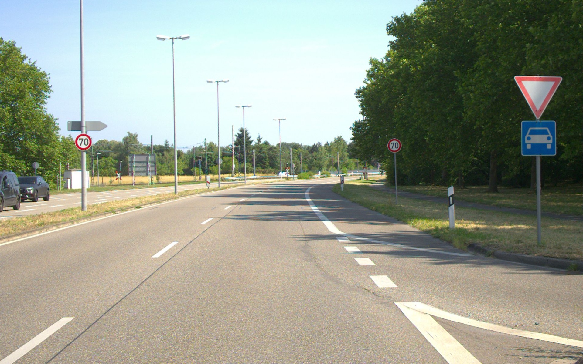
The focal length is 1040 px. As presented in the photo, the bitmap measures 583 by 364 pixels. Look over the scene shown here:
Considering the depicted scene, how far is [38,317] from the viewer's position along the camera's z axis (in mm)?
10946

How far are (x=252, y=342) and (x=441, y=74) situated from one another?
159 feet

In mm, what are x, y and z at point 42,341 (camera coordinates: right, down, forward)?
(-2244, 1468, 9441)

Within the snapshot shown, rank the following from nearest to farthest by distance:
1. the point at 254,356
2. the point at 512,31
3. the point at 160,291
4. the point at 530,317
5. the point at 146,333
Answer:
the point at 254,356 < the point at 146,333 < the point at 530,317 < the point at 160,291 < the point at 512,31

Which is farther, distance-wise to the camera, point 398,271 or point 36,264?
point 36,264

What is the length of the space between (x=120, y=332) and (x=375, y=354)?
2.57 metres

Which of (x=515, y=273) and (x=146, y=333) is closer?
(x=146, y=333)

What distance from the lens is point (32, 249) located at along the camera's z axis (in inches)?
807

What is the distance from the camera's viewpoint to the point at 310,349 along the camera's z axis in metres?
8.98

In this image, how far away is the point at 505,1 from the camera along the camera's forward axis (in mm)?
44351

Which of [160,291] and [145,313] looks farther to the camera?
[160,291]

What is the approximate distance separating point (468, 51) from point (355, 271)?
4521 cm

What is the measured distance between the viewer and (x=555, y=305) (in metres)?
11.7

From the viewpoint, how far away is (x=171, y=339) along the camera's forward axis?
9.47 m

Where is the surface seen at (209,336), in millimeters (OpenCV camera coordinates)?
(-738, 1457, 9651)

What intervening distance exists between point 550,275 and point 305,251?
19.2 ft

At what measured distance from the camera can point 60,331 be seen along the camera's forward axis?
9.92 m

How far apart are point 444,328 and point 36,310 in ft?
15.0

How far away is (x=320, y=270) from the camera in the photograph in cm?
1597

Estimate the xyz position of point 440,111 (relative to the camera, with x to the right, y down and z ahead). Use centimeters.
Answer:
(897, -395, 6168)

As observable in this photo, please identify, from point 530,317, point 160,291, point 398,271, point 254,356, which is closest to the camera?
point 254,356

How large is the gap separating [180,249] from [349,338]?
37.1 feet

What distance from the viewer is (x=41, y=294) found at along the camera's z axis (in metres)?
13.0
